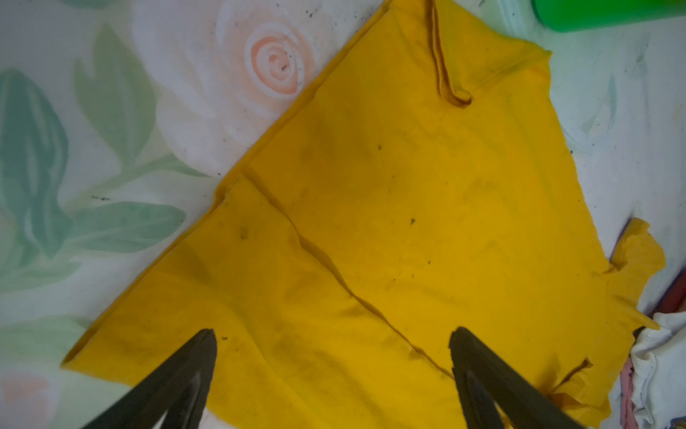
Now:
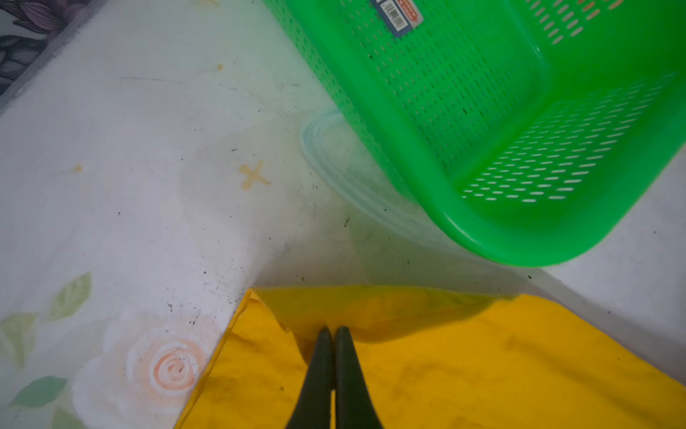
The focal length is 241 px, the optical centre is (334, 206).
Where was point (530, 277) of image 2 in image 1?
[572, 152]
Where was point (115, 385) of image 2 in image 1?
[198, 40]
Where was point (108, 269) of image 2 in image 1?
out of view
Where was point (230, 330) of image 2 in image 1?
[350, 50]
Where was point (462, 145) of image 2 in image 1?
out of view
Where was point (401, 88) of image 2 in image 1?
out of view
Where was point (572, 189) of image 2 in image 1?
out of view
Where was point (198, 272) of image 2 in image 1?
out of view
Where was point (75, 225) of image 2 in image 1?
out of view
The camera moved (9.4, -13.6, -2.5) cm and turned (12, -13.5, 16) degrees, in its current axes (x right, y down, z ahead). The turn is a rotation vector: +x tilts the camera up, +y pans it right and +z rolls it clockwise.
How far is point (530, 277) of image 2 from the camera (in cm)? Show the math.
Match in image 1: (572, 152)
Lens distortion: small
Without the rotation = (572, 152) rotated by (-12, 13.5, -16) degrees = (670, 107)
Shift in y = 107 - 277 = -170 px
Pixels from centre = 107 - 206 = -99 px
Depth = (focal length × move down - pixels from centre × move ahead) / shift = (241 × (-13.6) - (-99) × (-2.5)) / (-170) = (-3277.6 - 247.5) / (-170) = -3525.1 / (-170) = 20.7 cm
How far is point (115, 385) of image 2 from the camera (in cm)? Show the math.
Match in image 1: (198, 40)
Lens distortion: small, but non-square pixels can throw off triangulation
Depth ≈ 15.4 cm
